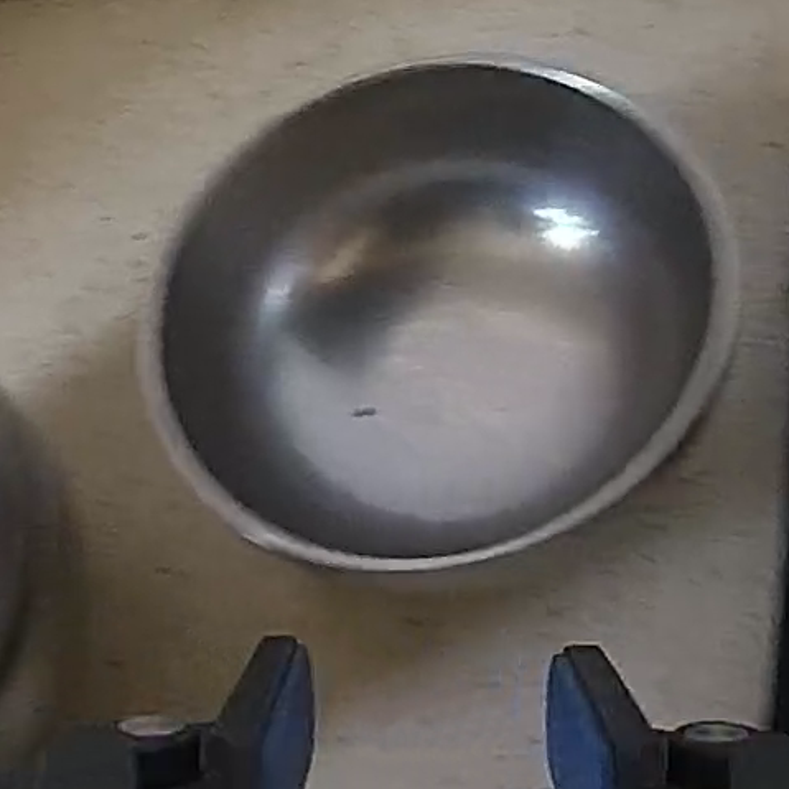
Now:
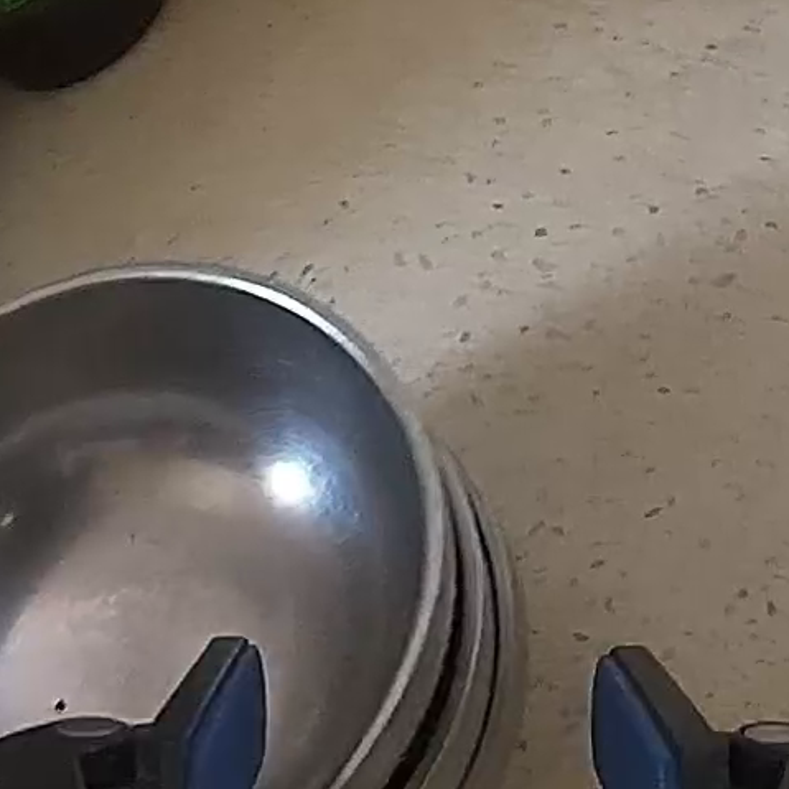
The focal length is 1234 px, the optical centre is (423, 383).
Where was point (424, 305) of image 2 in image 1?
[43, 308]
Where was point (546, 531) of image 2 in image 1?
[134, 483]
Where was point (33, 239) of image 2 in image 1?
out of view
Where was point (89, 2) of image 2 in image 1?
out of view
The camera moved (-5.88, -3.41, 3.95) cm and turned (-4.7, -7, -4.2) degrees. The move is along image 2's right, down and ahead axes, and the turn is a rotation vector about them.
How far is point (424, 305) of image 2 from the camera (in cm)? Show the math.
In image 1: (43, 308)
Lens distortion: too large to triangulate
Estimated depth ~ 28.5 cm
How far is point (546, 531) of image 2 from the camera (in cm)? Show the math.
In image 1: (134, 483)
Lens distortion: small
With the camera's turn undone = (134, 483) rotated by (4.7, 7, 4.2) degrees = (287, 365)
Shift in x = 287 - 546 = -259 px
Pixels from centre = 287 - 423 = -136 px
Depth = (focal length * move right - pixels from centre * move ahead) / shift = (1234 * (-5.88) - (-136) * 3.95) / (-259) = (-7255.92 - (-537.2)) / (-259) = -6718.72 / (-259) = 25.9 cm
